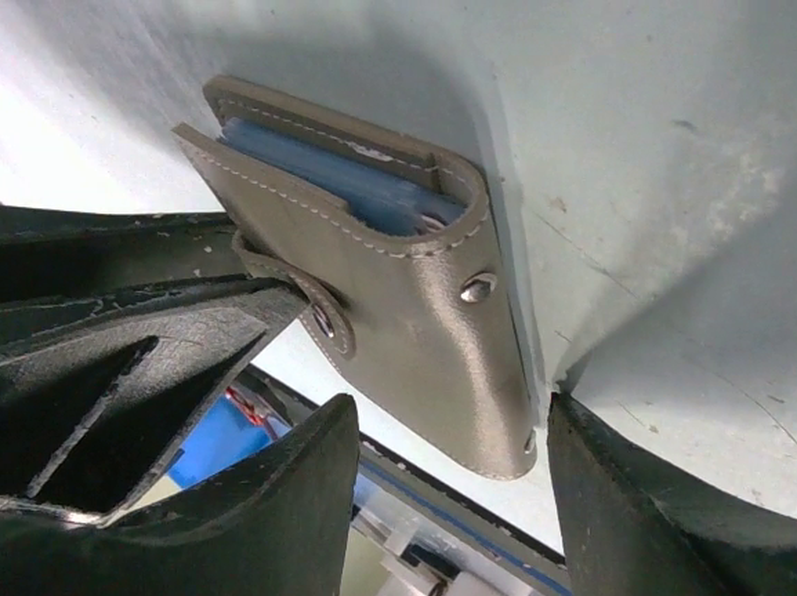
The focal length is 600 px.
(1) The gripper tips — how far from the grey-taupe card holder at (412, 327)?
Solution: Distance is 1.6in.
